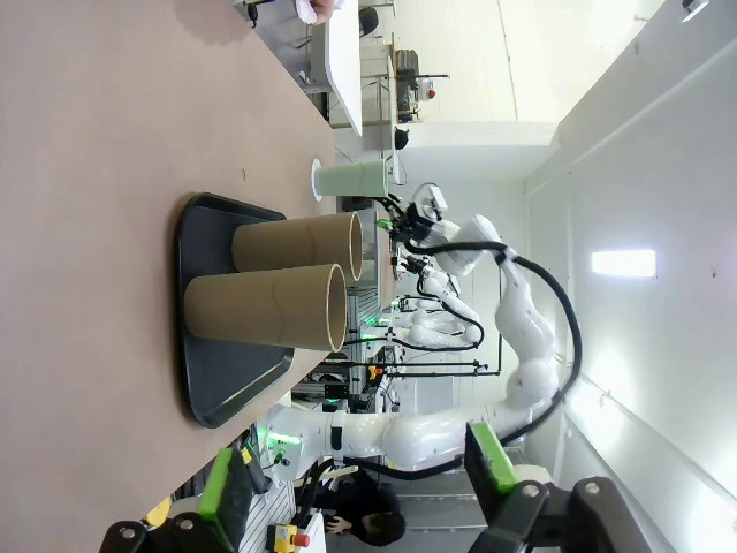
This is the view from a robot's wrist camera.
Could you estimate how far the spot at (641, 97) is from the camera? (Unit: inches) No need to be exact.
The camera is 90in from the spot at (641, 97).
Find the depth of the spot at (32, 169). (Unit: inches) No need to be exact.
Approximately 8in.
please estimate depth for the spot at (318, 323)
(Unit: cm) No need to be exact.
Looks like 37cm.
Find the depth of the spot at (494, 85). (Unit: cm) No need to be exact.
The camera is 378cm from the spot at (494, 85).
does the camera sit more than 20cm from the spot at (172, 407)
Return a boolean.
true
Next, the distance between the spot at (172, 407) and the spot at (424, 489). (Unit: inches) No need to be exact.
Just about 147in.
